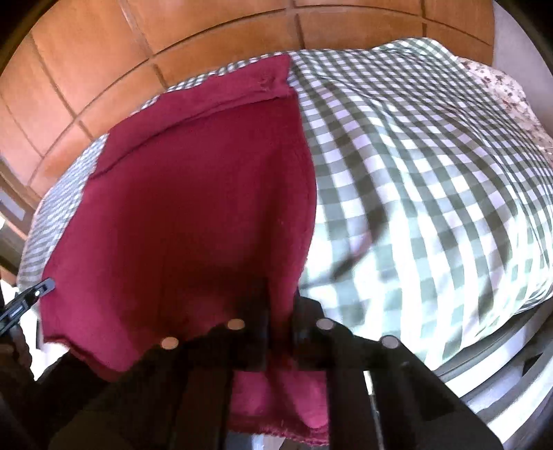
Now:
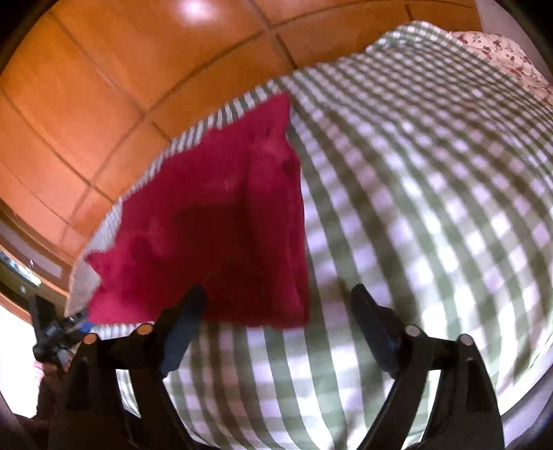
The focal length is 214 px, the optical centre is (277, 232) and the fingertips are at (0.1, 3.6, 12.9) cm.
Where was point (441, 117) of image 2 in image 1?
[423, 109]
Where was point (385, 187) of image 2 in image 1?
[365, 135]
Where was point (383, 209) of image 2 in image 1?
[361, 147]
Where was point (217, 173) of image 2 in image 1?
[215, 102]
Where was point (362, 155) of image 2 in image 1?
[350, 113]
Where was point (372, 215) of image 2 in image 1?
[352, 150]
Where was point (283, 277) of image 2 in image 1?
[278, 181]
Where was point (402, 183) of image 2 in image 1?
[380, 135]
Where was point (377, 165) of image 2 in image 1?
[361, 121]
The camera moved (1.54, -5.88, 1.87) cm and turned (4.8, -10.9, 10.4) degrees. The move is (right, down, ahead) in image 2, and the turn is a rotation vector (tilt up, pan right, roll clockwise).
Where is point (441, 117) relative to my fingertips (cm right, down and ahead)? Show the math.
Same point in image 1: (423, 109)
Lens distortion: too large to triangulate
Depth by eye ≈ 16.6 cm
Right of the camera ≈ 19.3 cm
Down from the camera ≈ -13.5 cm
Offset = (right, down, depth) − fingertips = (19.3, -13.5, 16.6) − (0.1, 3.6, 12.9) = (19.2, -17.1, 3.7) cm
Between the fingers? no
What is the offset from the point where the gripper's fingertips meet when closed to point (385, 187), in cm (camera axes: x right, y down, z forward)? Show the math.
Same point in image 1: (365, 135)
Lens distortion: too large to triangulate
Depth by eye ≈ 14.0 cm
Right of the camera ≈ 7.9 cm
Down from the camera ≈ -3.3 cm
Offset = (right, down, depth) − fingertips = (7.9, -3.3, 14.0) − (0.1, 3.6, 12.9) = (7.8, -6.9, 1.1) cm
Between the fingers? no
